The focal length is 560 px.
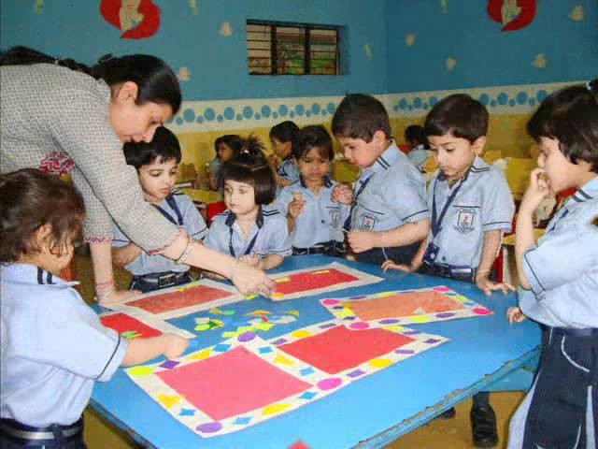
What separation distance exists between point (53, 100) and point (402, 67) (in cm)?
538

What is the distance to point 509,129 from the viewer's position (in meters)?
5.26

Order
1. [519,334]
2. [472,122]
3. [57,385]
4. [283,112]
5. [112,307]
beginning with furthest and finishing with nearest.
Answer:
[283,112], [472,122], [112,307], [519,334], [57,385]

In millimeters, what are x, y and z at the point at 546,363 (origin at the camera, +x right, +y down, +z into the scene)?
(567, 319, 1274)

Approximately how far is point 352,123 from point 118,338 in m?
1.42

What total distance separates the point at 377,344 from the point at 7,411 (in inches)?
30.1

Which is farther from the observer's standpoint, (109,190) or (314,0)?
(314,0)

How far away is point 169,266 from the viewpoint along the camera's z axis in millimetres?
2254

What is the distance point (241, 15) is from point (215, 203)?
2.21 metres

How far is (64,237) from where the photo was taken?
1.10 meters

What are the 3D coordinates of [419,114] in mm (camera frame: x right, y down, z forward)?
(1321, -1208, 6105)

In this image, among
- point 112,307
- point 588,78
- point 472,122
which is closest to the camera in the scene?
point 112,307

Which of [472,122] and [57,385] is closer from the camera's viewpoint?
[57,385]

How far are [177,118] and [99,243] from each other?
11.3 ft

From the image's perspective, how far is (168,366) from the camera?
1.19 m

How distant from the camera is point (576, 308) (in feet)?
4.00

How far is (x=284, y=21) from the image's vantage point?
556 cm

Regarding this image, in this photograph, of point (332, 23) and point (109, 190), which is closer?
point (109, 190)

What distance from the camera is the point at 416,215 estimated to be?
209 cm

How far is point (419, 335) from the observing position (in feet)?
4.25

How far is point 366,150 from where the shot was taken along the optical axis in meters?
2.24

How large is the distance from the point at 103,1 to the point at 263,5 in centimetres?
155

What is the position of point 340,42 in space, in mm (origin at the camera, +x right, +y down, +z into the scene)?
(461, -2013, 6148)
